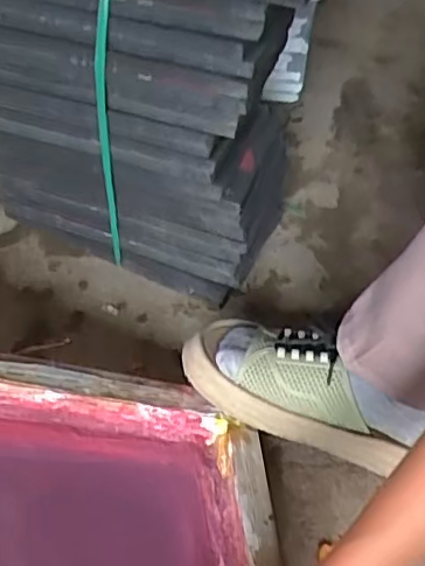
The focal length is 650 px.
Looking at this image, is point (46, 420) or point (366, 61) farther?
point (366, 61)

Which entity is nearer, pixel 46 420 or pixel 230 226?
pixel 46 420

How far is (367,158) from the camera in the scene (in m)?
0.91

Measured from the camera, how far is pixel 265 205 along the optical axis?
733mm

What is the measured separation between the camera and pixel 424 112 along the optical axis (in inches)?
39.98

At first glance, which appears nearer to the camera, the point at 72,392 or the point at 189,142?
the point at 72,392

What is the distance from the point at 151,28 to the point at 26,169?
212mm

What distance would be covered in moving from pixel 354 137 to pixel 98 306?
18.55 inches

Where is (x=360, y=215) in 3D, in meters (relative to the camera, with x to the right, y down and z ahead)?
(0.189, -0.087, 0.832)

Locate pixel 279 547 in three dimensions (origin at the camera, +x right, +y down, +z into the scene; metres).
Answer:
(0.052, 0.204, 0.498)

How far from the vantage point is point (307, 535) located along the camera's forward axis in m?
0.52

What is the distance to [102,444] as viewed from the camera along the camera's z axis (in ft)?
1.71

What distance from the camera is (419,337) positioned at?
42.4cm

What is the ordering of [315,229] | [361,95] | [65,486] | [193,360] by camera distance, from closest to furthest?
[65,486]
[193,360]
[315,229]
[361,95]

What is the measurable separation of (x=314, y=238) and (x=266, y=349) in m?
0.28

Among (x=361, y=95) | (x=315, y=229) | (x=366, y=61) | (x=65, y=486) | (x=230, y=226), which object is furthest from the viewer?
(x=366, y=61)

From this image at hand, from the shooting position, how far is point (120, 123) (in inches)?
22.68

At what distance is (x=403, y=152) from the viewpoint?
92.8 cm

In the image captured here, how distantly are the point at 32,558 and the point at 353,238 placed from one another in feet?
1.74

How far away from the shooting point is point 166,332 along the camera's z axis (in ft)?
2.20

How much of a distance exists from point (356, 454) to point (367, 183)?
436 mm

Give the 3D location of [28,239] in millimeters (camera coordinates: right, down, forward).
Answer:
(-204, -48, 724)

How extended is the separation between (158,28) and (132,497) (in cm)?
37.1
